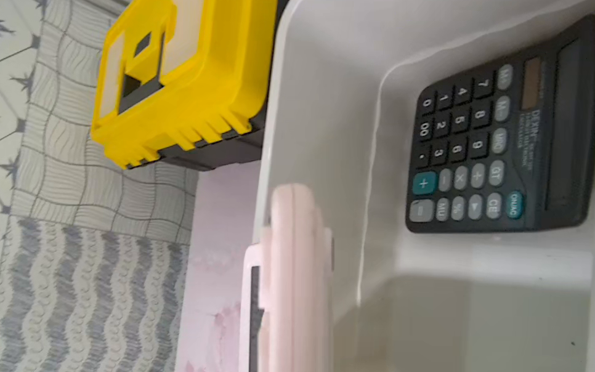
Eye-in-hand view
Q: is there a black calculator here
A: Yes.
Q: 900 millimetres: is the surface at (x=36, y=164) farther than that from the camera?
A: No.
